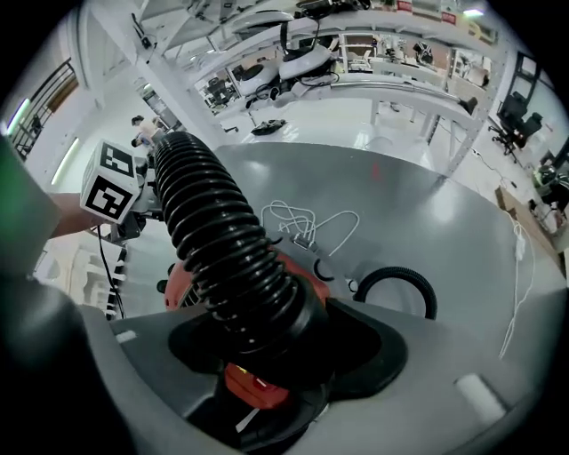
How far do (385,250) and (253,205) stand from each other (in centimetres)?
70.4

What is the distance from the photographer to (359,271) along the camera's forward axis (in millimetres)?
479

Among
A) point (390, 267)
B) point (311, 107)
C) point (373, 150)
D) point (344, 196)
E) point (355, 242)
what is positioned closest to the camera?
point (390, 267)

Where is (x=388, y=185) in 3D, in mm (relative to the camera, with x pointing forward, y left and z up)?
(568, -537, 235)

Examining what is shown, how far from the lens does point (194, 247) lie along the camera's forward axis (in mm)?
73

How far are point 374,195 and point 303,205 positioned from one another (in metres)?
0.36

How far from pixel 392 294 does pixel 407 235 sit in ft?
0.84

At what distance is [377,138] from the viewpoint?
0.84 m

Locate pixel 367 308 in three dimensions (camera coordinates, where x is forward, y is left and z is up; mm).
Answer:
(82, -63, -58)

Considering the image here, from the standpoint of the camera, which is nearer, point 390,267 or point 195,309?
point 195,309

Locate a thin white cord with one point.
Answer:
[307,233]

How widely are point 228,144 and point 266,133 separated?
42.7 centimetres

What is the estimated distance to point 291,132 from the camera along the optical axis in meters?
1.18

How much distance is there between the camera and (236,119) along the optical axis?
7.481 feet

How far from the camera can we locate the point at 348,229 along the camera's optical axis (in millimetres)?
555

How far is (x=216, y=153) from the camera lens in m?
1.27

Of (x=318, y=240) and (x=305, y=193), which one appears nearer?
(x=318, y=240)

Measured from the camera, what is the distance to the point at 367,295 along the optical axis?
438 mm
